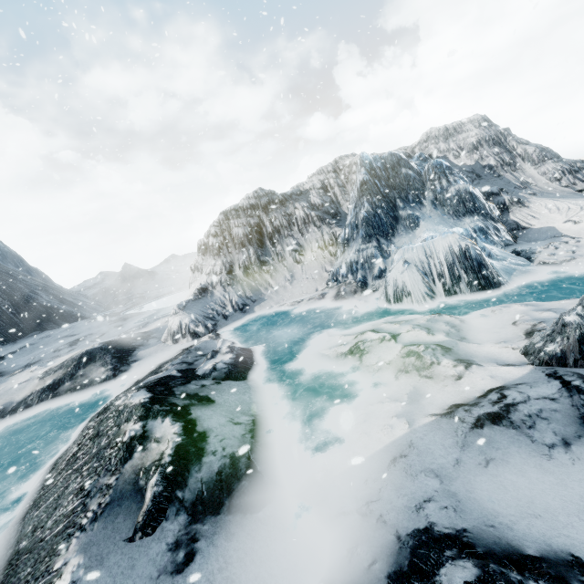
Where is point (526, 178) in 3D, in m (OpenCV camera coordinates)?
(11.01, -5.32, 13.68)

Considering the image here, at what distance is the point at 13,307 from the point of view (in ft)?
75.6

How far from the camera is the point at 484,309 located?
21.7 feet

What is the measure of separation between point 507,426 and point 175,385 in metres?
5.49

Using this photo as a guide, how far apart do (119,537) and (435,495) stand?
11.4ft

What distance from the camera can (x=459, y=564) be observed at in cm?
214

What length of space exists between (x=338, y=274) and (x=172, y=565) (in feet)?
33.7

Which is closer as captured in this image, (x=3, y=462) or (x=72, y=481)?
(x=72, y=481)

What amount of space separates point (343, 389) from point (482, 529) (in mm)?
3156

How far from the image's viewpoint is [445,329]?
600 centimetres

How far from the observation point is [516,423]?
134 inches

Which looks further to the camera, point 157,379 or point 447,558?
point 157,379

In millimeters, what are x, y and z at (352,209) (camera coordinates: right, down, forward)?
(2805, -3818, 13500)

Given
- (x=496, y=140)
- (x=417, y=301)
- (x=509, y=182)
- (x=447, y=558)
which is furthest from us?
(x=496, y=140)

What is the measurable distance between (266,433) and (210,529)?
1581 mm

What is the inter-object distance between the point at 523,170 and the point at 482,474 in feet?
53.1

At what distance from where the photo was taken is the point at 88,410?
7.98m

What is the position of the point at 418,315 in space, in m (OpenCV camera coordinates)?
(3.23, 0.60, 7.47)

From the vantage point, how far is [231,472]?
395 cm

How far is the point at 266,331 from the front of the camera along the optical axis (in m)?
9.95

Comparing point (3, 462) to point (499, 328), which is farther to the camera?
point (3, 462)

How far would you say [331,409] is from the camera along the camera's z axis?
5.01m

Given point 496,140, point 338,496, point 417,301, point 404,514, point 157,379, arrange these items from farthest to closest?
point 496,140 > point 417,301 > point 157,379 > point 338,496 > point 404,514
